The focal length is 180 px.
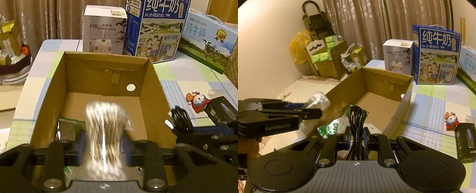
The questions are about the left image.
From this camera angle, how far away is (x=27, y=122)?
1.251ft

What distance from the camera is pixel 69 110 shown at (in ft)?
1.41

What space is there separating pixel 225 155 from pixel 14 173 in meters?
0.14

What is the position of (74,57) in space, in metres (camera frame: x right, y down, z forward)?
(-0.107, -0.094, 0.409)

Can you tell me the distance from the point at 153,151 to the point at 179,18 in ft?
2.00

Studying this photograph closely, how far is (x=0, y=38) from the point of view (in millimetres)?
852

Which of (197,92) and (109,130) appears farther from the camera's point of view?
(197,92)

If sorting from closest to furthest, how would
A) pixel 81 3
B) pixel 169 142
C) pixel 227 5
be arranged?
pixel 169 142
pixel 227 5
pixel 81 3

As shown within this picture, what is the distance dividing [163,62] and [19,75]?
0.87m

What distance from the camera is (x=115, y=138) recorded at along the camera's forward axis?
0.13 metres

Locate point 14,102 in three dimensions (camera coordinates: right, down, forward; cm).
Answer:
(-51.2, 3.1, 75.5)

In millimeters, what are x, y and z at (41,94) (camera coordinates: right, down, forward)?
(-216, -5, 458)

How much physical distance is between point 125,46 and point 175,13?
0.22 m

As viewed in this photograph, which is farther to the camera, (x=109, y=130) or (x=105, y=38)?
(x=105, y=38)

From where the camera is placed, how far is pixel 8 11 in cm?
123.7

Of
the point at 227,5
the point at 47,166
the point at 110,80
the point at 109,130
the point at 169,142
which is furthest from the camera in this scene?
the point at 227,5

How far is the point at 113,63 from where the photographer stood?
0.42 meters

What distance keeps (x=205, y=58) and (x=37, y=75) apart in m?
0.69

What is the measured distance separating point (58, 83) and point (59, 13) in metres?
1.26

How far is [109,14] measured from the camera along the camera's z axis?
1.621ft

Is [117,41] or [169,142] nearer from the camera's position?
[169,142]

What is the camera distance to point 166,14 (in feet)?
1.75

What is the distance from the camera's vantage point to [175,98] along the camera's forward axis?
53.1 cm
